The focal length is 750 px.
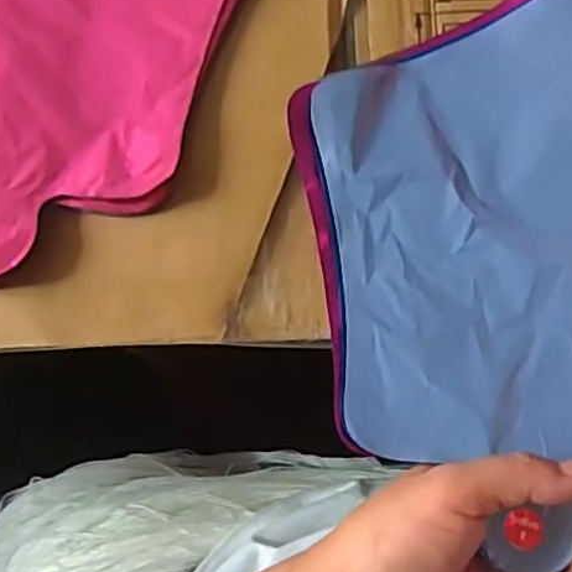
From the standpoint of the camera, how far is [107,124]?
34.0 centimetres

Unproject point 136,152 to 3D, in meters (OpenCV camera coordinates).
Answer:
(-0.065, -0.057, 0.336)

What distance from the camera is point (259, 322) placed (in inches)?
12.81

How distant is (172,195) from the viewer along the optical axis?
1.110ft

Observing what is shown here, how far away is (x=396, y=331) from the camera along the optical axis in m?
0.31

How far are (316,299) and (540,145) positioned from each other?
0.396ft

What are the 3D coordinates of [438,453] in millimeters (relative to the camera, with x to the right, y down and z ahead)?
(63, 69, 297)

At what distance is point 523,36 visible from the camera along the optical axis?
344mm

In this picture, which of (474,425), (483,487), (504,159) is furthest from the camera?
(504,159)

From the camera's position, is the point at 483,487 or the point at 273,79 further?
the point at 273,79

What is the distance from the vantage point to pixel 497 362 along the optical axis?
0.31 metres

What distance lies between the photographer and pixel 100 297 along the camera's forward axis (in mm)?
331

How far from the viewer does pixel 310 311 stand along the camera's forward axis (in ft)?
1.07

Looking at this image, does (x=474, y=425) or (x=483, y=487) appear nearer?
(x=483, y=487)

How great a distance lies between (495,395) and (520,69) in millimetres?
149

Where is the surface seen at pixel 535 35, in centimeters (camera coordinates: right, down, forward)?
(11.4, -11.3, 34.4)

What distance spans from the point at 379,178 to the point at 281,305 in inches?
2.76

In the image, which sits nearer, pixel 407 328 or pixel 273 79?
pixel 407 328

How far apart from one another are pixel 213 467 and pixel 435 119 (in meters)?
0.31

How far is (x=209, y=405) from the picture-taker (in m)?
0.75

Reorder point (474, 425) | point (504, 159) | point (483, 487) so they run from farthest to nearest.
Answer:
1. point (504, 159)
2. point (474, 425)
3. point (483, 487)

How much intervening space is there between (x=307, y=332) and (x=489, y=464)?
0.10 metres

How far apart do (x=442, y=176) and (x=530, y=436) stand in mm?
118
